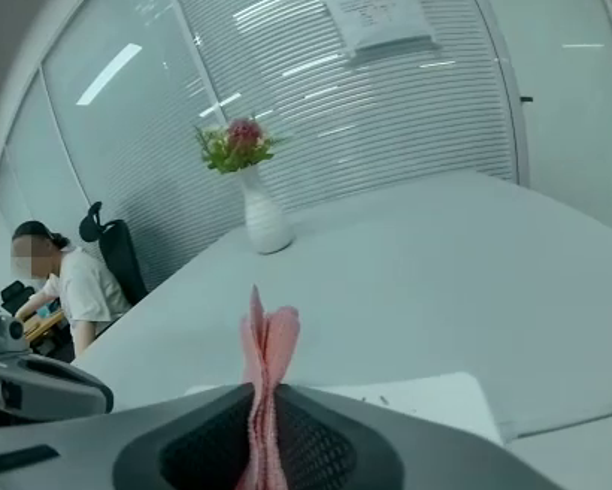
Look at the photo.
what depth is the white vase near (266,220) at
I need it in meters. 0.506 m
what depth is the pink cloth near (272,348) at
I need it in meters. 0.095 m
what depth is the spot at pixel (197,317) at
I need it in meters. 0.348 m
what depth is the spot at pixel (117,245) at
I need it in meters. 0.963 m
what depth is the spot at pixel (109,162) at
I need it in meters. 0.991 m
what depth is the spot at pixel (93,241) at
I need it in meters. 0.963 m
